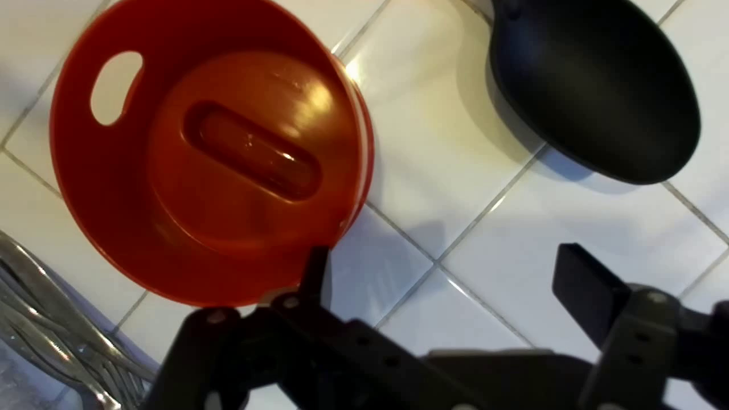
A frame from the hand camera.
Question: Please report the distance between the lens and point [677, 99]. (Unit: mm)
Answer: 183

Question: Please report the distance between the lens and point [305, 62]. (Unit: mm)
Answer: 202

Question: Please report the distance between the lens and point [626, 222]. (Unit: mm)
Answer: 223

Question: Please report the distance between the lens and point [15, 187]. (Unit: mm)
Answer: 237

